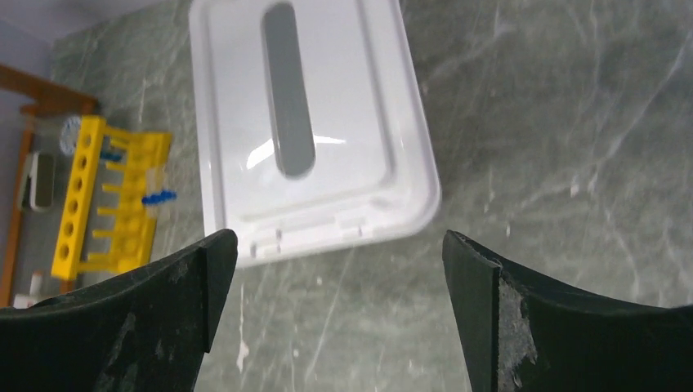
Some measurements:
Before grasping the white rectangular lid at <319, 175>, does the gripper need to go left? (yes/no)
yes
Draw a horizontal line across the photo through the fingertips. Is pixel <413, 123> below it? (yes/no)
no
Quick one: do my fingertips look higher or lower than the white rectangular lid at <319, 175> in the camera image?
lower
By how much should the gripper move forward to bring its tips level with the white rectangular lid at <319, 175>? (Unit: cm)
11.4
